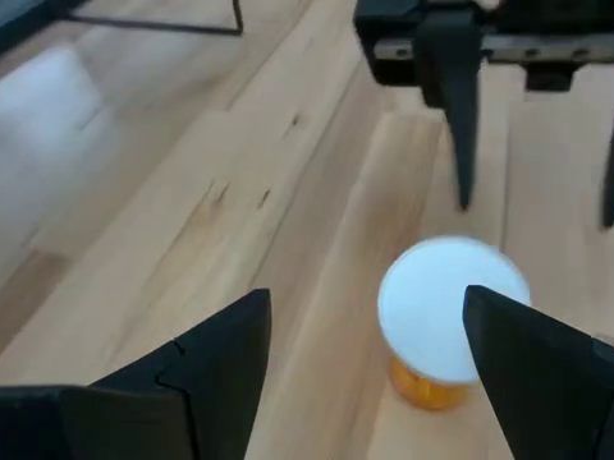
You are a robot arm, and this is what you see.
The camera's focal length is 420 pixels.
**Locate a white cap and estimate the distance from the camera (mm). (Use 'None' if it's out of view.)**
(453, 307), 125 mm

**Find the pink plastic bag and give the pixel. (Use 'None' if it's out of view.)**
None

